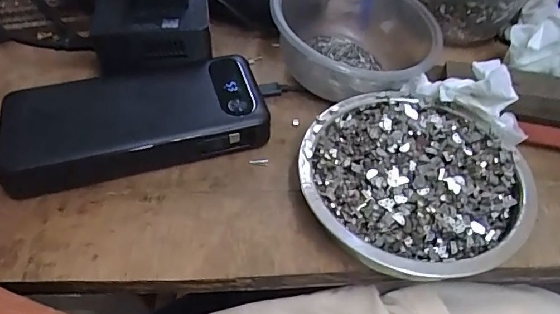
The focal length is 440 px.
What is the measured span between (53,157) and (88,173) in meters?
0.020

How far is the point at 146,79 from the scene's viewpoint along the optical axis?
29.2cm

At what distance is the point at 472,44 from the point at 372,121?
0.143m

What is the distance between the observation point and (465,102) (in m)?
0.264

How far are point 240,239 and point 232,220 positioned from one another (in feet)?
0.044

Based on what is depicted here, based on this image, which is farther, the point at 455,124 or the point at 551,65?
the point at 551,65

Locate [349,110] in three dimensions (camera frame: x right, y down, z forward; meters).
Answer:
(0.043, -0.029, 0.272)

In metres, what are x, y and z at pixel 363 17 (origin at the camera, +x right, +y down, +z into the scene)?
(0.072, -0.120, 0.378)

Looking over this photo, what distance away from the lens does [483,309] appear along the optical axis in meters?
0.250

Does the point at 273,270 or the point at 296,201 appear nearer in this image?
the point at 273,270

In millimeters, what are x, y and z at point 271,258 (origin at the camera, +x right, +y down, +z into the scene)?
(-4, 53, 231)

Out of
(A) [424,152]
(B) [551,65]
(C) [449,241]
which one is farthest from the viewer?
(B) [551,65]

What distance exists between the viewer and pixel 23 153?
245mm

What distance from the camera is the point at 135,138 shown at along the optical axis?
0.835 feet

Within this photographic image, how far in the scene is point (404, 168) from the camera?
0.798ft

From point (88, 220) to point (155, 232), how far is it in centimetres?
4.0

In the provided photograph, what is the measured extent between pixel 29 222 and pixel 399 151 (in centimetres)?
20.9

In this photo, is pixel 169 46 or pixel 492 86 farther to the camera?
pixel 169 46

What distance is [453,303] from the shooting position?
9.93 inches

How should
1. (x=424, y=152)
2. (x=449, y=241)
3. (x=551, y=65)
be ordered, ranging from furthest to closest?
(x=551, y=65) > (x=424, y=152) > (x=449, y=241)

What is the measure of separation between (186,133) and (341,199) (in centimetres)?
9.8

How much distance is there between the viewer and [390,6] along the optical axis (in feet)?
1.148

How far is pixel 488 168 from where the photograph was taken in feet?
0.795
